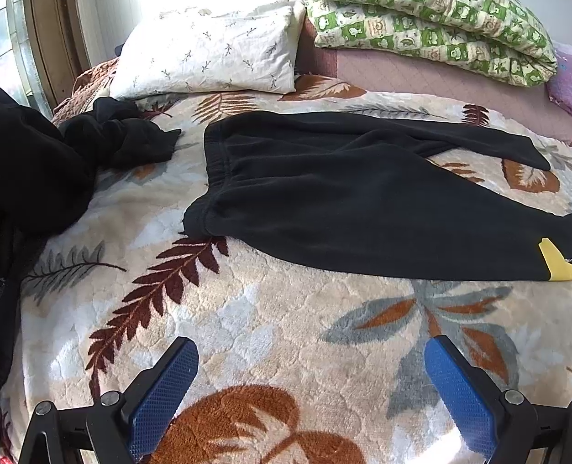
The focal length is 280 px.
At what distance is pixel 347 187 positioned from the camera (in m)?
0.264

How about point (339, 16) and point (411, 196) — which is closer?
point (411, 196)

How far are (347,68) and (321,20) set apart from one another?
123 millimetres

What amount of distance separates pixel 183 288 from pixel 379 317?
0.471 ft

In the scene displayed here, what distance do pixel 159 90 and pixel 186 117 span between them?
0.123 m

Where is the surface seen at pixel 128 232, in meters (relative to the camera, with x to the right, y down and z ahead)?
(-0.154, -0.003, 0.244)

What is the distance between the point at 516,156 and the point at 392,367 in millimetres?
410

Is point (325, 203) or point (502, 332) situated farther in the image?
point (325, 203)

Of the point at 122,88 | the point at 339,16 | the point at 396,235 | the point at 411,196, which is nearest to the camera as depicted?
the point at 396,235

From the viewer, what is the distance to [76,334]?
168 mm

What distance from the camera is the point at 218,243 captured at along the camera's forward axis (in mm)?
229

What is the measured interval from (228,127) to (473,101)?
512 millimetres

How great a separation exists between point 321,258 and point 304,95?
0.379 metres

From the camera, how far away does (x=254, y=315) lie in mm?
184

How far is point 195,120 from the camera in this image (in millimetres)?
414

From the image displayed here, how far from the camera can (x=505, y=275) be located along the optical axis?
0.193m

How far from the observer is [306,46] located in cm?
50.2

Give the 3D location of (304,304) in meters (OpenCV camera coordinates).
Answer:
(0.013, 0.050, 0.189)

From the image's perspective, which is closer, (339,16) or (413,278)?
(413,278)

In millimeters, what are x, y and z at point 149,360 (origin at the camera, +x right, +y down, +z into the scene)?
(-92, 82, 157)

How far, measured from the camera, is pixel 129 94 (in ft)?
1.530

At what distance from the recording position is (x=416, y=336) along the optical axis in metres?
0.166

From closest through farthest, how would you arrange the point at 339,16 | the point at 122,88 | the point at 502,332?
the point at 502,332
the point at 339,16
the point at 122,88
